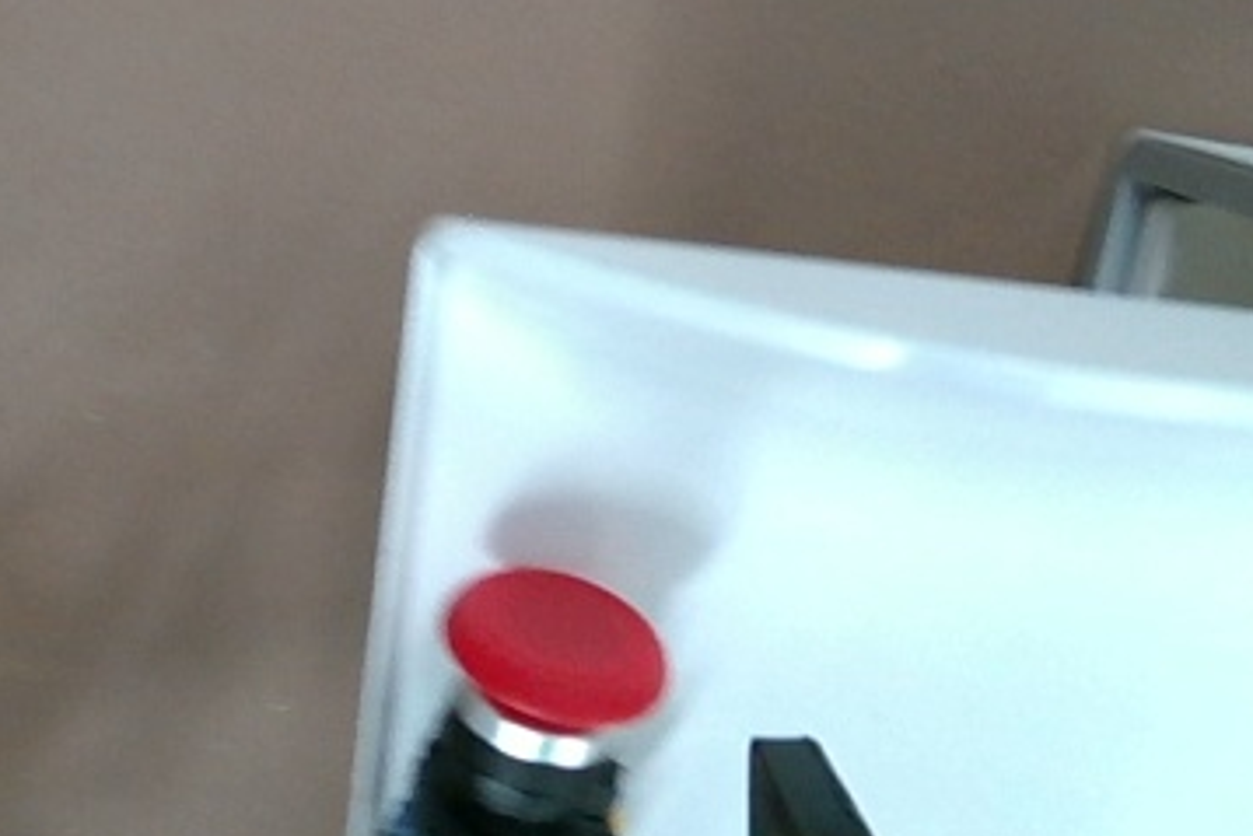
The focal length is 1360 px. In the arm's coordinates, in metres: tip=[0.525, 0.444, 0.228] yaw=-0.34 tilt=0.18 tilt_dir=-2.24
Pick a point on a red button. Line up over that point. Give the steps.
Red button: at (551, 645)
Spot straight below the gripper: (393, 522)
Gap right in the image ≈ 0.026 m
Gap up in the image ≈ -0.012 m
Image right, in the arm's axes = (cos(yaw), sin(yaw)) = (cos(-0.34), sin(-0.34)) = (0.943, -0.333)
Image up, in the arm's axes = (-sin(yaw), cos(yaw)) = (0.333, 0.943)
Move = gap right × image right + gap up × image up = 0.026 × (0.943, -0.333) + (-0.012) × (0.333, 0.943) = (0.021, -0.020) m
Goal = tip + move = (0.525, 0.444) + (0.021, -0.020) = (0.546, 0.424) m
Distance to move = √(0.021² + (-0.020)²) = 0.029 m
Lined up to begin with (within 0.02 m)? 0.029 ≥ 0.02, so no
